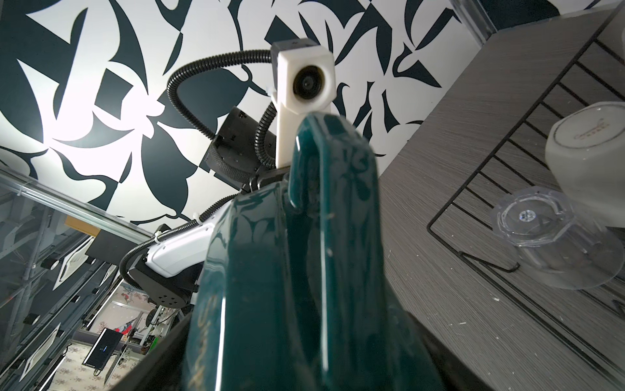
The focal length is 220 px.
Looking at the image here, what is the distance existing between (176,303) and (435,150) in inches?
24.85

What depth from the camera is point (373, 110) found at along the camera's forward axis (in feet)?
2.035

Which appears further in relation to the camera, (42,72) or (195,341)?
(42,72)

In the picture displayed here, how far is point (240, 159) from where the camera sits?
22.1 centimetres

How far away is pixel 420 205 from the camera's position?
0.481 meters

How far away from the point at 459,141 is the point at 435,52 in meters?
0.264

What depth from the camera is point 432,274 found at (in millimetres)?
395

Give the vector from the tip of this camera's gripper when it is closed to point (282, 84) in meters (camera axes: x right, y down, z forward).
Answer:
(-0.012, -0.114, 0.036)

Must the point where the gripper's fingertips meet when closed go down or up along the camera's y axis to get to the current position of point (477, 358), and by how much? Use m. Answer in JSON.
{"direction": "down", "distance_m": 0.153}

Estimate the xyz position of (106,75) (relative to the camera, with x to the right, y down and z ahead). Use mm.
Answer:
(-453, -267, 510)

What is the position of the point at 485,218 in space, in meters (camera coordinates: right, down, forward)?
(0.307, 0.033, 0.362)

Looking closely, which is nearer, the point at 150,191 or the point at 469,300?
the point at 469,300

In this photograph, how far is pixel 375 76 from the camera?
1.912ft

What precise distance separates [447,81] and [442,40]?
0.100 meters

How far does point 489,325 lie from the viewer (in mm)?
301

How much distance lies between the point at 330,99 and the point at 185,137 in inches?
22.09

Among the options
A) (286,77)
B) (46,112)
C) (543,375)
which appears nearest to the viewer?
(286,77)

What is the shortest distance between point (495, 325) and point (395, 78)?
54.7cm

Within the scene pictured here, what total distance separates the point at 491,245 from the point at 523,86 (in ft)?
0.984

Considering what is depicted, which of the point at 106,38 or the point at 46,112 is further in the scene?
the point at 46,112

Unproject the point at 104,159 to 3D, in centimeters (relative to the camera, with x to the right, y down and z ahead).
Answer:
(-52.5, -9.4, 58.5)

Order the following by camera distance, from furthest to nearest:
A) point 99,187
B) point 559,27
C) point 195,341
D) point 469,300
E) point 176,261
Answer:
point 99,187, point 559,27, point 176,261, point 469,300, point 195,341

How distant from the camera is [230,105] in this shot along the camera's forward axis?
57.1 centimetres

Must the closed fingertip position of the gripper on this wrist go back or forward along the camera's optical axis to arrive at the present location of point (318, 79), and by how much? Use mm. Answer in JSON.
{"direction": "forward", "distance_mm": 40}

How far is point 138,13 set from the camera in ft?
1.559

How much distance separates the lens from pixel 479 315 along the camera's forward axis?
31.4 cm

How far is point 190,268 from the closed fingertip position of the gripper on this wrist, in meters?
0.376
